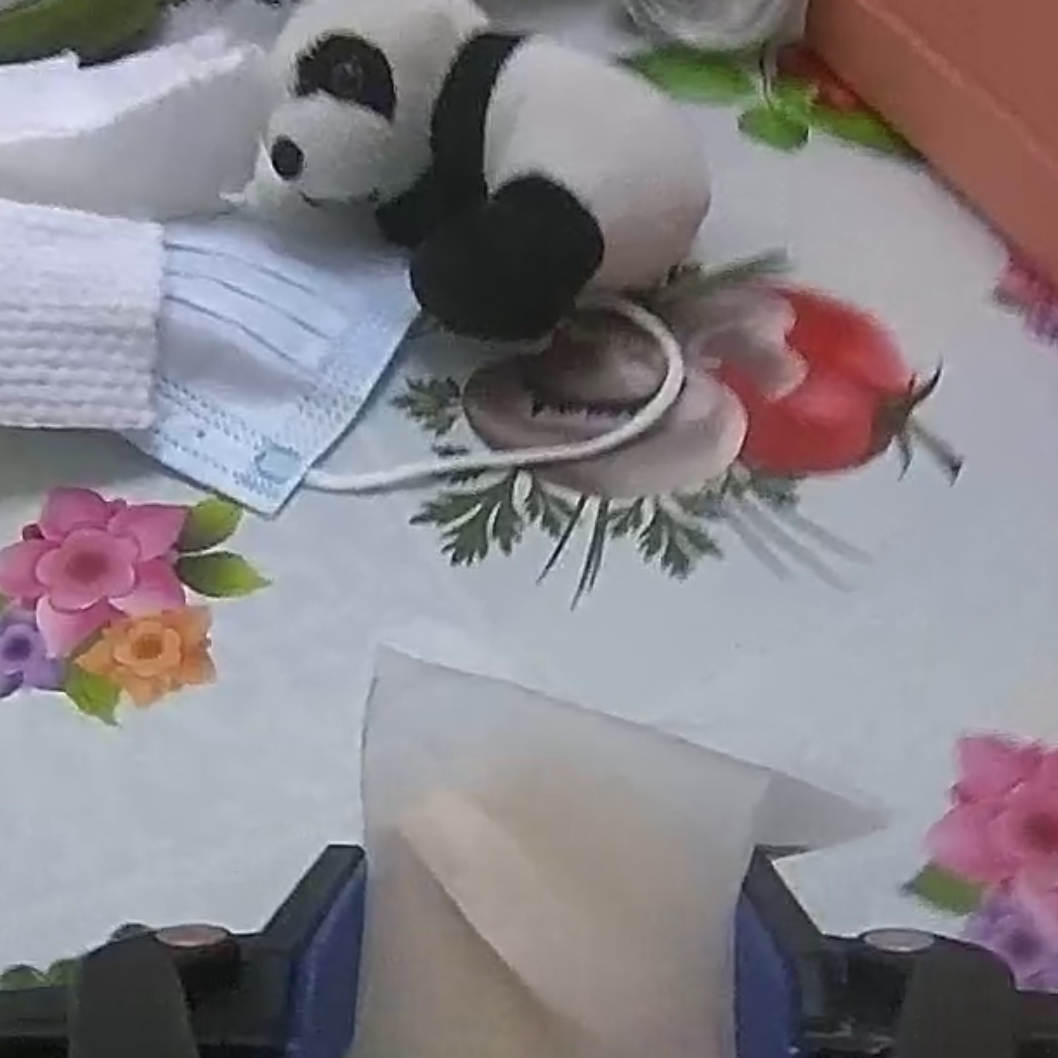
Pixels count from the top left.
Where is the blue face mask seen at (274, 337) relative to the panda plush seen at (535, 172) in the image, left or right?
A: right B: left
B
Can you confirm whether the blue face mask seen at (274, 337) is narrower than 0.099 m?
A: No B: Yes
B
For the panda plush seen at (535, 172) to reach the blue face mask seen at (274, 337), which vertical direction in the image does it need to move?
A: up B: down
B
